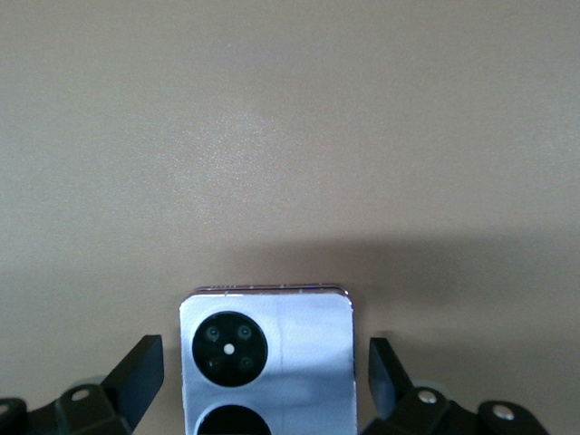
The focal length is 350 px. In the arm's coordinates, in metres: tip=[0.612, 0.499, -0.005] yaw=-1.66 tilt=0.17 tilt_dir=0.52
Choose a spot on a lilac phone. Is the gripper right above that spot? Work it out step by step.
Lilac phone: pixel (266, 362)
Where the gripper would land: (269, 346)
Gap right in the image ≈ 0.001 m
Gap up in the image ≈ -0.002 m
Image right, in the arm's axes = (cos(yaw), sin(yaw)) = (cos(-1.66), sin(-1.66)) = (-0.089, -0.996)
Image up, in the arm's axes = (-sin(yaw), cos(yaw)) = (0.996, -0.089)
Move = gap right × image right + gap up × image up = 0.001 × (-0.089, -0.996) + (-0.002) × (0.996, -0.089) = (-0.002, -0.001) m
New position = tip + move = (0.612, 0.499) + (-0.002, -0.001) = (0.610, 0.498) m
Distance to move = √((-0.002)² + (-0.001)²) = 0.002 m
Lined up (within 0.02 m)? 0.002 < 0.02, so yes
